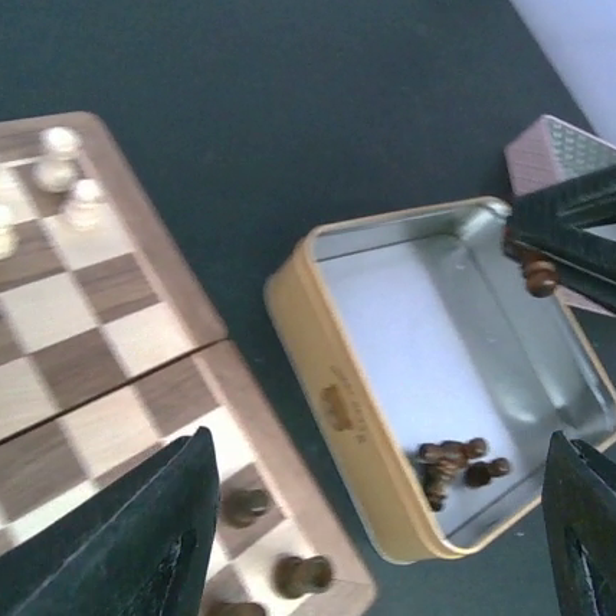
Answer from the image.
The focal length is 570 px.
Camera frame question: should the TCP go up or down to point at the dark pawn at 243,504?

down

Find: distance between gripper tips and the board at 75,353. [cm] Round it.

20 centimetres

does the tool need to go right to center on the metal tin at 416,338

yes

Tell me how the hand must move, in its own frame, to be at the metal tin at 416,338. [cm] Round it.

2 centimetres right / 13 centimetres down / 25 centimetres forward

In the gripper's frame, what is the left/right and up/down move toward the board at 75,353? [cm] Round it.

13 centimetres left / 6 centimetres down

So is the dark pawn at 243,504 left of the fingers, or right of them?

left

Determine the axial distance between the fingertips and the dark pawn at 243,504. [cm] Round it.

10 centimetres

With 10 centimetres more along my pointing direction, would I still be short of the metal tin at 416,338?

yes

